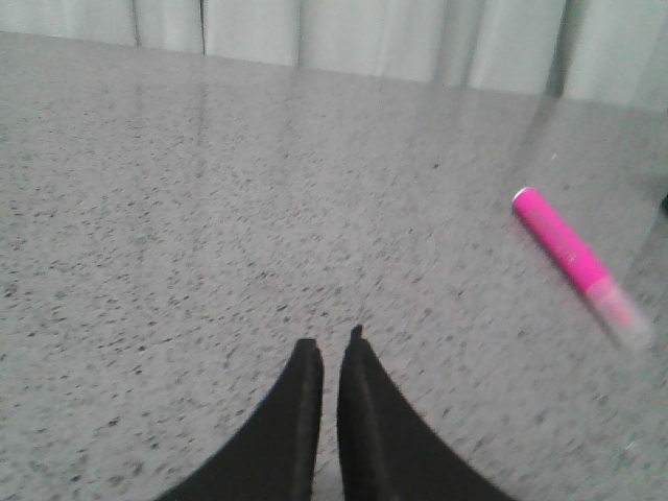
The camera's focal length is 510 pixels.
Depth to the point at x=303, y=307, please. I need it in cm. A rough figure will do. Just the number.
23

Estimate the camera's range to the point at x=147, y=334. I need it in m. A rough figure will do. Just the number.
0.20

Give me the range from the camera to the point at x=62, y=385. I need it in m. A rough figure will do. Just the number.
0.18

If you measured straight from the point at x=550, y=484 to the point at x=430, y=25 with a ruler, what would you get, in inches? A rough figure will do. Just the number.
19

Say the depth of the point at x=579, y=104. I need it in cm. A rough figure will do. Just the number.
58

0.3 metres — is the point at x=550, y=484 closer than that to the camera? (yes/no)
Yes

